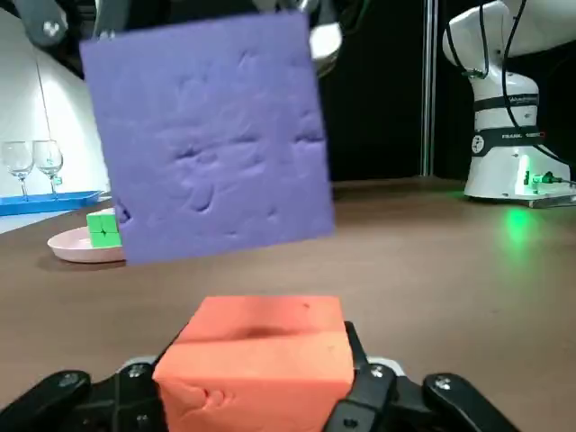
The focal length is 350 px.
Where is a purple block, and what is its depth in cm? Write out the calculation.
Pixel: (211, 136)
Opposite edges: (192, 22), (228, 250)
Span in pixels = sqrt((228 - 192)^2 + (250 - 22)^2) = 231 px
Real span: about 5.8 cm
Depth = focal length * real span / span in pixels = 350 * 5.8 / 231 = 8.8 cm
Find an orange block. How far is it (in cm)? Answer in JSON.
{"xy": [256, 360], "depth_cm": 10.9}
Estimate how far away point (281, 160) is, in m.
0.090
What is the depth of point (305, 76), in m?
0.090
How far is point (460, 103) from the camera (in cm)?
119.5
